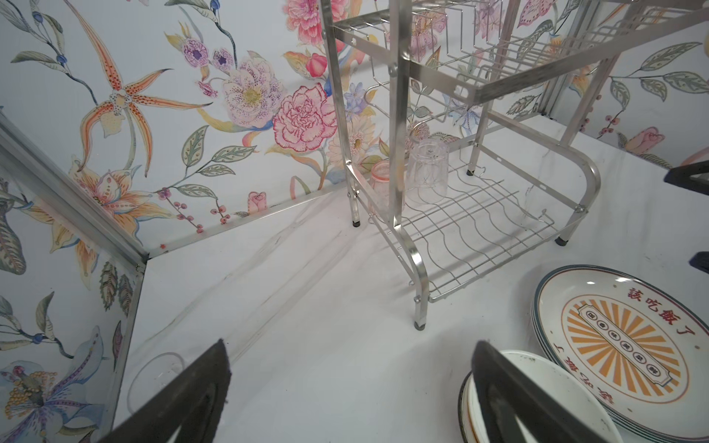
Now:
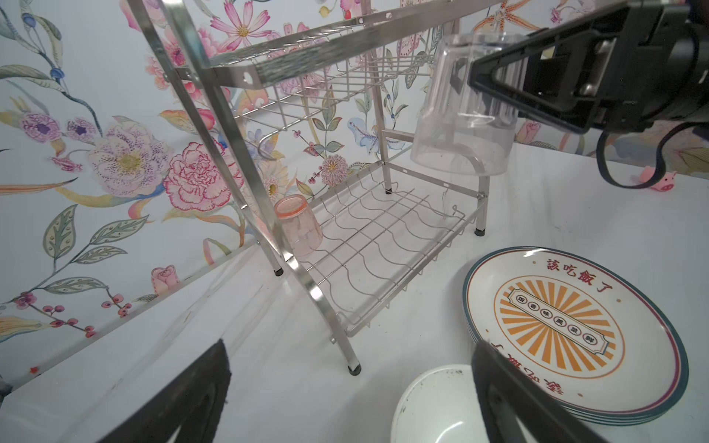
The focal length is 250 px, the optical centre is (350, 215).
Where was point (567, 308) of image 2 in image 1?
[637, 337]
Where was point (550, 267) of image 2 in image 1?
[631, 295]
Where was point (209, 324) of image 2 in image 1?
[295, 251]
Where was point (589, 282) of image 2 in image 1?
[671, 322]
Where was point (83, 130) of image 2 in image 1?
[224, 60]
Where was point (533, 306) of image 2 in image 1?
[602, 325]
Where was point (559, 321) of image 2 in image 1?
[626, 346]
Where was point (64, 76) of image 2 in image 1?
[219, 7]
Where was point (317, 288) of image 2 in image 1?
[418, 255]
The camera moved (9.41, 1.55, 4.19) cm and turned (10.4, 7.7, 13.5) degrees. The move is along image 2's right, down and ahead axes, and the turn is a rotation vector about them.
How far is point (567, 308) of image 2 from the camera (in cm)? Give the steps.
Same point in image 1: (637, 337)
Lens distortion: small, but non-square pixels can throw off triangulation
Depth by eye ~ 31.3 cm
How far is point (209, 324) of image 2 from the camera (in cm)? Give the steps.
Same point in image 1: (295, 251)
Lens distortion: small
With the camera's turn undone = (295, 251) rotated by (-10.4, -7.7, -13.5) degrees = (272, 319)
Parallax in x = 272 - 209 = 63 px
Pixels from centre = 272 - 350 = -78 px
Depth = (focal length * move right - pixels from centre * move ahead) / parallax = (250 * 9.41 - (-78) * 4.19) / 63 = (2352.5 - (-326.82)) / 63 = 2679.32 / 63 = 42.5 cm
